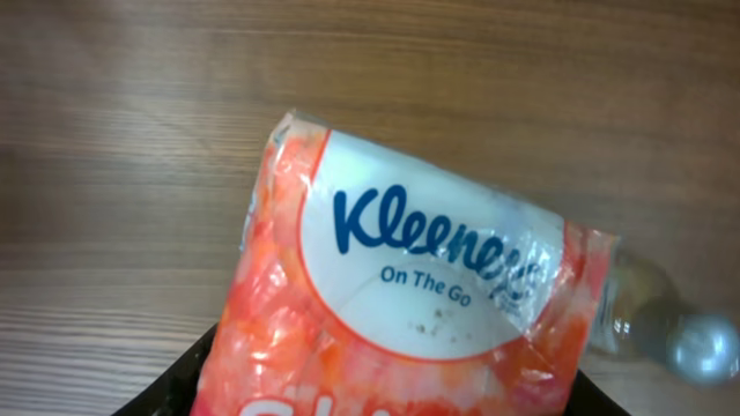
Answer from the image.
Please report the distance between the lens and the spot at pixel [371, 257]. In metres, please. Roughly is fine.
The spot at pixel [371, 257] appears at a camera distance of 0.06 metres.
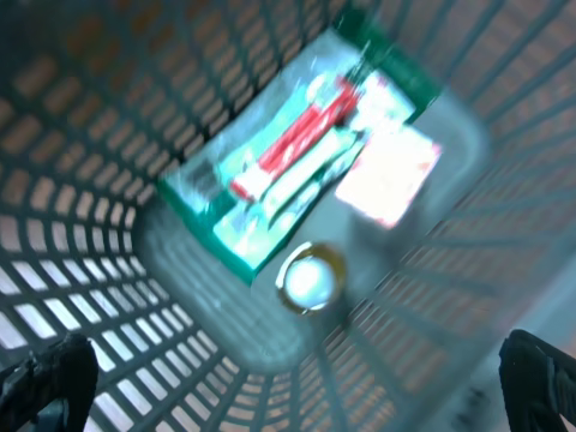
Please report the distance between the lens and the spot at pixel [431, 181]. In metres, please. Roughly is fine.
The spot at pixel [431, 181] appears at a camera distance of 0.40 metres.
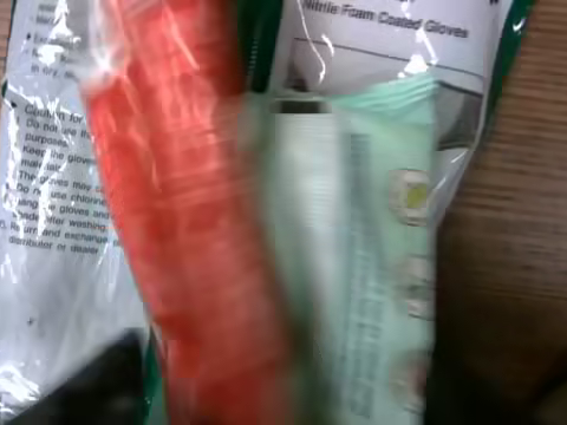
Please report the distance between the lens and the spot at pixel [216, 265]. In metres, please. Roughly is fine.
The spot at pixel [216, 265] appears at a camera distance of 0.08 metres.
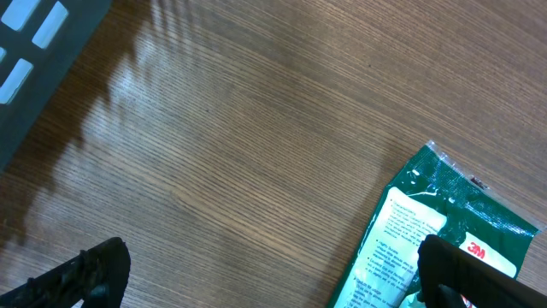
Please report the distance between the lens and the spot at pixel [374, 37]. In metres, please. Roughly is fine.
The spot at pixel [374, 37] appears at a camera distance of 0.24 metres.
